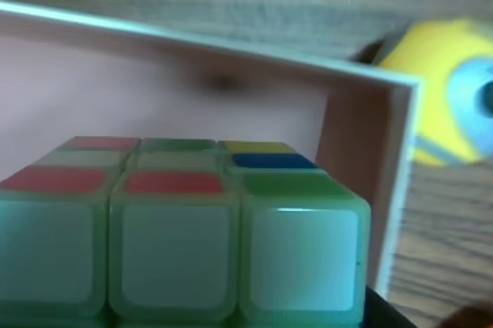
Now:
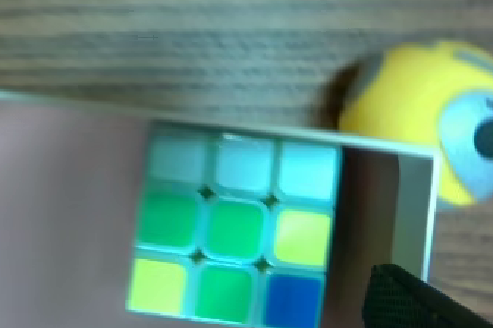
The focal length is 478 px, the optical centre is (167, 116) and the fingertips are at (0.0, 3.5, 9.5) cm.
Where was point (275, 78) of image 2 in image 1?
[312, 48]
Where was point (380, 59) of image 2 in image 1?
[404, 31]
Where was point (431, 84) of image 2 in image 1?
[444, 52]
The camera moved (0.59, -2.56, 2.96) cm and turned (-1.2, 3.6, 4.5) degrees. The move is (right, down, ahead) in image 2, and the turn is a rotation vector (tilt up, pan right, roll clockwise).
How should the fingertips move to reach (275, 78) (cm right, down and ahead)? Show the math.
Match in image 1: (312, 48)
Lens distortion: small
Without the rotation = (312, 48) rotated by (1.2, -3.6, -4.5) degrees = (274, 29)
Parallax in y = 29 - 78 = -49 px
Pixels from centre = 29 - 116 = -87 px
Depth = (focal length * move down - pixels from centre * move ahead) / parallax = (478 * (-2.56) - (-87) * 2.96) / (-49) = (-1223.68 - (-257.52)) / (-49) = -966.16 / (-49) = 19.7 cm
Right of the camera = (x - centre x) * depth / focal length = (275 - 167) * 19.7 / 478 = 4.5 cm
Down from the camera = (y - centre y) * depth / focal length = (78 - 116) * 19.7 / 478 = -1.6 cm
Offset = (right, down, depth) - fingertips = (4.5, -1.6, 19.7) - (0.0, 3.5, 9.5) = (4.5, -5.1, 10.2) cm
Between the fingers? no
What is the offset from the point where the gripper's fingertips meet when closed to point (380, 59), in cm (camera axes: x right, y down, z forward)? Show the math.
Match in image 1: (404, 31)
Lens distortion: small
Without the rotation = (404, 31) rotated by (1.2, -3.6, -4.5) degrees = (361, 6)
Parallax in y = 6 - 59 = -53 px
Pixels from centre = 6 - 116 = -110 px
Depth = (focal length * move down - pixels from centre * move ahead) / parallax = (478 * (-2.56) - (-110) * 2.96) / (-53) = (-1223.68 - (-325.6)) / (-53) = -898.08 / (-53) = 16.9 cm
Right of the camera = (x - centre x) * depth / focal length = (380 - 167) * 16.9 / 478 = 7.5 cm
Down from the camera = (y - centre y) * depth / focal length = (59 - 116) * 16.9 / 478 = -2.0 cm
Offset = (right, down, depth) - fingertips = (7.5, -2.0, 16.9) - (0.0, 3.5, 9.5) = (7.5, -5.5, 7.4) cm
Between the fingers? no
